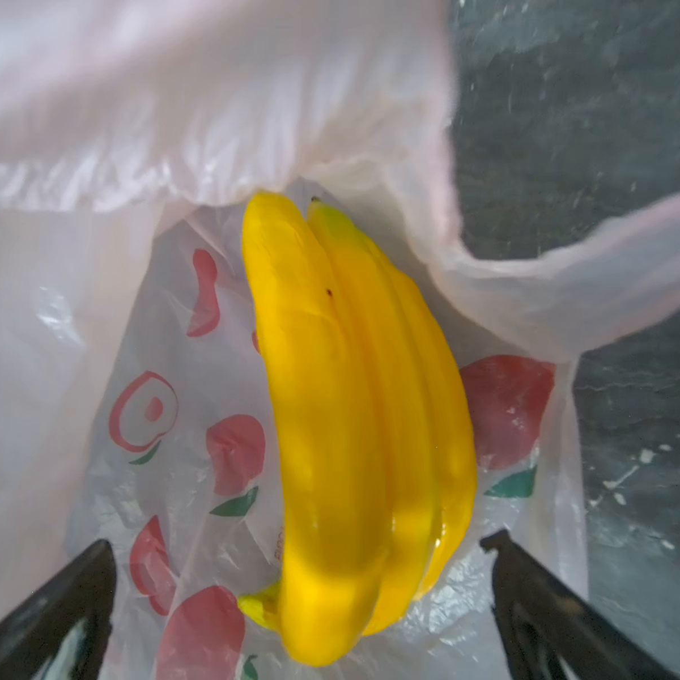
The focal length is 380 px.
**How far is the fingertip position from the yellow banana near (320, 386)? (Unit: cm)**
4.3

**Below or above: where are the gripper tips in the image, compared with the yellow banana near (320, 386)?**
below

